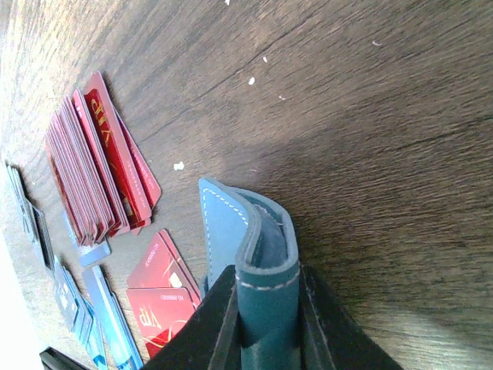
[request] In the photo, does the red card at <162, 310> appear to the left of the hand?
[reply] Yes.
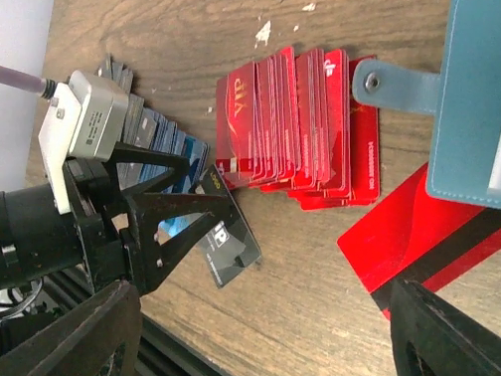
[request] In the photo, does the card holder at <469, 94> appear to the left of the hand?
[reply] No.
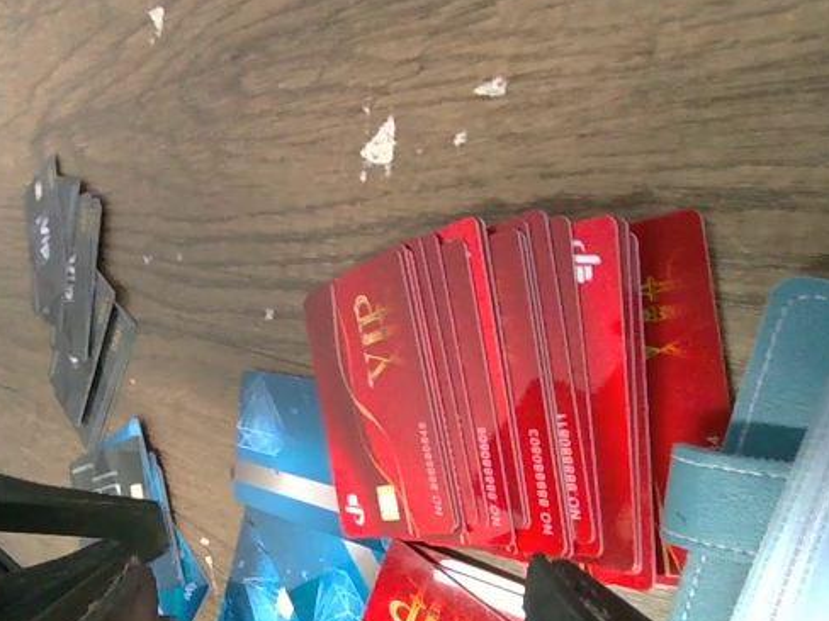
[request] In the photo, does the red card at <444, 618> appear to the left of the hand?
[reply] No.
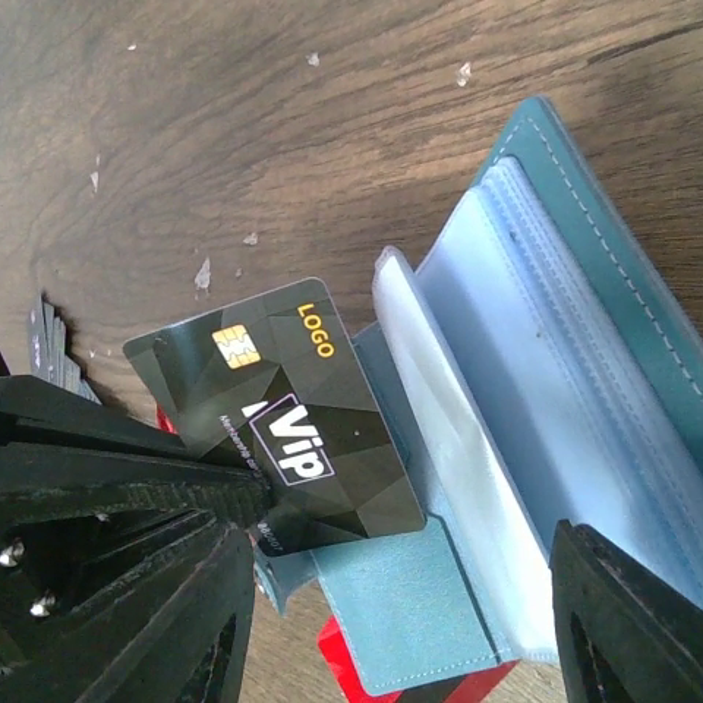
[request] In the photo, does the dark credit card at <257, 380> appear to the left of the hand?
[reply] Yes.
